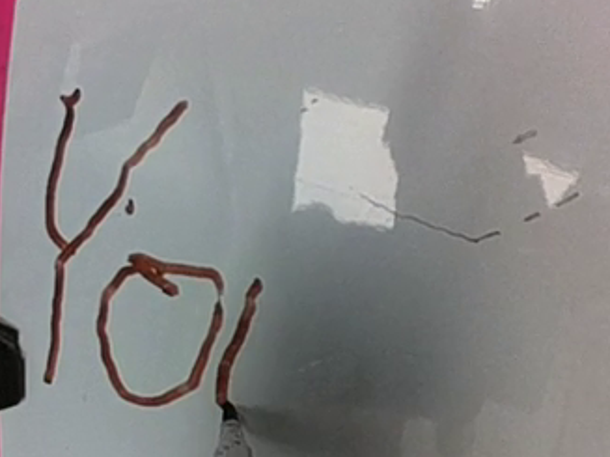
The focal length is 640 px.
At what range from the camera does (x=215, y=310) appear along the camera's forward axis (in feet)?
0.446

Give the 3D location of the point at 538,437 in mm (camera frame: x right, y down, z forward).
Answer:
(50, 43, 125)

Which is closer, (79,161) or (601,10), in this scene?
(601,10)

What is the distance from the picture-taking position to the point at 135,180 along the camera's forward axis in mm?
134

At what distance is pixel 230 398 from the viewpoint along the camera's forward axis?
0.139 m

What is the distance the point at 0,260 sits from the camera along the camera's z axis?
145 mm

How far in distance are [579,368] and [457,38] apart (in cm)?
6.9

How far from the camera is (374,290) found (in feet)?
0.418

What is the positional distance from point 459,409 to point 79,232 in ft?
0.302

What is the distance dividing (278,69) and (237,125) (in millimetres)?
14

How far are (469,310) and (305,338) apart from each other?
34 mm

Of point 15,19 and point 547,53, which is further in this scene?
point 15,19

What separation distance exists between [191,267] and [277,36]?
5.1 centimetres

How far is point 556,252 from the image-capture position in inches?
4.64

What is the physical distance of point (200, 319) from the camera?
13.7 centimetres

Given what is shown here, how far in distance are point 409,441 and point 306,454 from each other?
0.024m

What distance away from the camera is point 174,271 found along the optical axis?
136 mm

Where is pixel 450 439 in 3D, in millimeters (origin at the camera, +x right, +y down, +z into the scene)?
(32, 44, 130)

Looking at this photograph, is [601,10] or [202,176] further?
[202,176]

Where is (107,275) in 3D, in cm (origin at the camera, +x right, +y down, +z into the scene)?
(-4.4, 1.0, 14.0)

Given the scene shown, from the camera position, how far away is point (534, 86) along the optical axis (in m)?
0.113
